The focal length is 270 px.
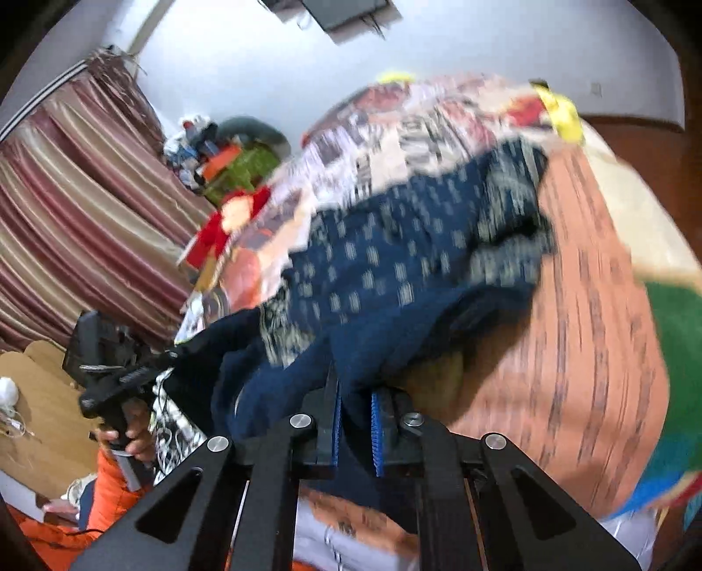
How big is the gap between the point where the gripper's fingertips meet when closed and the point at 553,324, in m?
0.123

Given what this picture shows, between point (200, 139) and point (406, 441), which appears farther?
point (200, 139)

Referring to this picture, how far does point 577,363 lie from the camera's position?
4.22 inches

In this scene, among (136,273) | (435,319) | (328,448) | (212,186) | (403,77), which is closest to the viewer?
(328,448)

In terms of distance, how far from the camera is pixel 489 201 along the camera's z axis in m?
0.238

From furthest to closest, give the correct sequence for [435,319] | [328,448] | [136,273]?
[136,273] > [435,319] > [328,448]

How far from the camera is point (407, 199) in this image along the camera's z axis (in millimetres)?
302

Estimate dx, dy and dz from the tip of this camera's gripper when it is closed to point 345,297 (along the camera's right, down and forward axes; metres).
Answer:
(-0.008, -0.037, 0.098)

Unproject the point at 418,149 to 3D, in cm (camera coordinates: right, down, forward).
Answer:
(11.5, -26.1, 41.8)

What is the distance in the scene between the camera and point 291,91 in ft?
4.397

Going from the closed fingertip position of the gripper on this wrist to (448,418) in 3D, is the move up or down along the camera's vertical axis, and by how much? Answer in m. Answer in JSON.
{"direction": "down", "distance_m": 0.031}

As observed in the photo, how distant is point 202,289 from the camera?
854 mm

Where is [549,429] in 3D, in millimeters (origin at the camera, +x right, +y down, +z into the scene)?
(101, 68, 99)

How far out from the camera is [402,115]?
0.637 m

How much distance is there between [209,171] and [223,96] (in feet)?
2.047

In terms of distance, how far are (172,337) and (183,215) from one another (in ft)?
2.930

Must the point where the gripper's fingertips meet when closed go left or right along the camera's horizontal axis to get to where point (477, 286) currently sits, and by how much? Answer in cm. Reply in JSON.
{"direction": "right", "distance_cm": 6.1}

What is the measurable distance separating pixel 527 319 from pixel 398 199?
0.732ft

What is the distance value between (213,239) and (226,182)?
1.051 m

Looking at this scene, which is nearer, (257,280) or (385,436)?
(385,436)

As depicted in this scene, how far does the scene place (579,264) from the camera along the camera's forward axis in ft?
0.494

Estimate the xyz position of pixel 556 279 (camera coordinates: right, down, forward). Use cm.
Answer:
(14.4, -1.3, 15.2)

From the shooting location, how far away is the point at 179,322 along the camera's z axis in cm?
160.6

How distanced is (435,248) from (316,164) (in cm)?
63.3

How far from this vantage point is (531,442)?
10.1 centimetres

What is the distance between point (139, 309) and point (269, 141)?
1.494m

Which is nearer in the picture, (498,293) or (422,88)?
(498,293)
